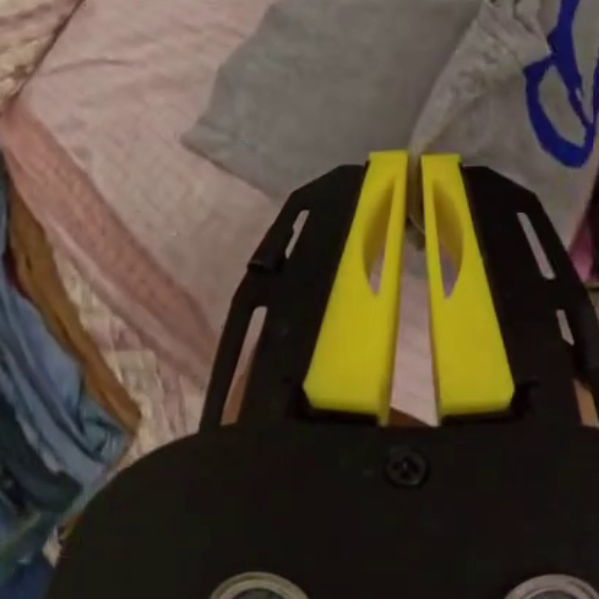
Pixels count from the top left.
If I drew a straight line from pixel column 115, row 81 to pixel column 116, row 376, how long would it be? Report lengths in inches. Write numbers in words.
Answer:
twenty-two inches
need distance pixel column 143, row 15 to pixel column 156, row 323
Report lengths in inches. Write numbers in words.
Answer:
twenty-five inches
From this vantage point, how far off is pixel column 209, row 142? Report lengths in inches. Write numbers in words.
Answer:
twenty-six inches
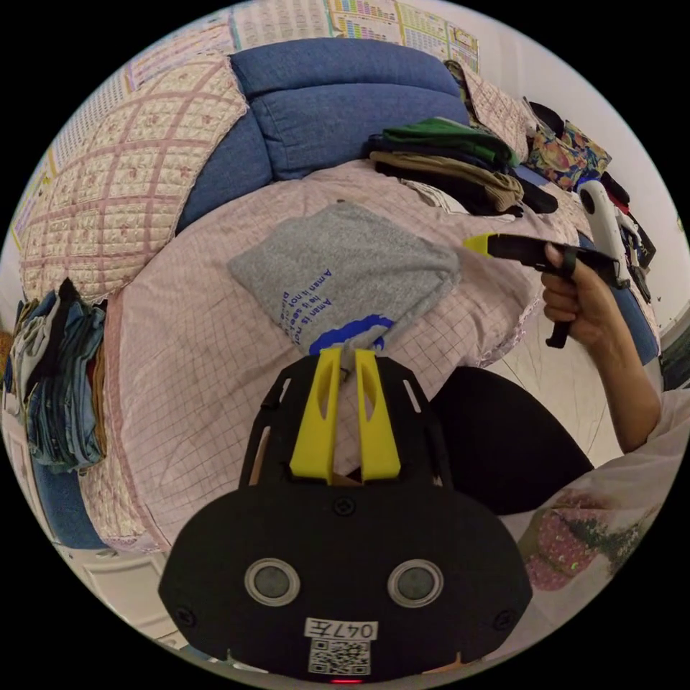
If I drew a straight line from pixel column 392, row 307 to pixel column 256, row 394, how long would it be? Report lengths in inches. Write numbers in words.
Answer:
fourteen inches
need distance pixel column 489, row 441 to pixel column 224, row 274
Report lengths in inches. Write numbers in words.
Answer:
thirty-two inches
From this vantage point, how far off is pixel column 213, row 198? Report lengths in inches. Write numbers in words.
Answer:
twenty-five inches
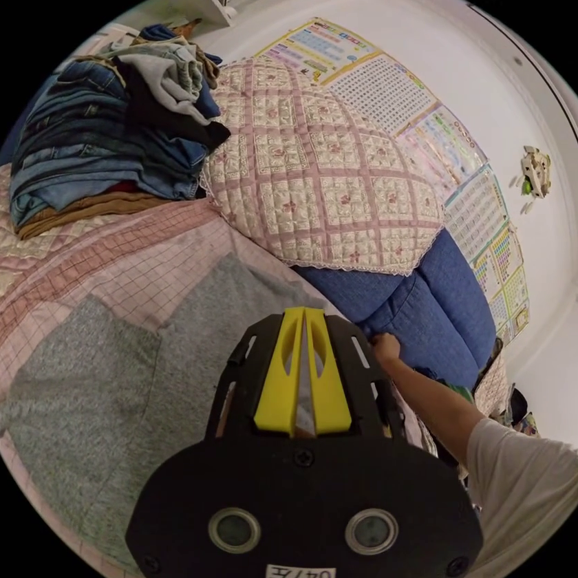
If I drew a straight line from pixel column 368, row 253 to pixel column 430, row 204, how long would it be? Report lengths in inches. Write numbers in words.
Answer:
twenty-two inches
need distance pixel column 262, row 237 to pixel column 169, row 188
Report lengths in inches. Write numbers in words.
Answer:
eighteen inches
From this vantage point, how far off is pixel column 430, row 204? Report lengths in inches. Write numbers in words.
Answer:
thirty-five inches
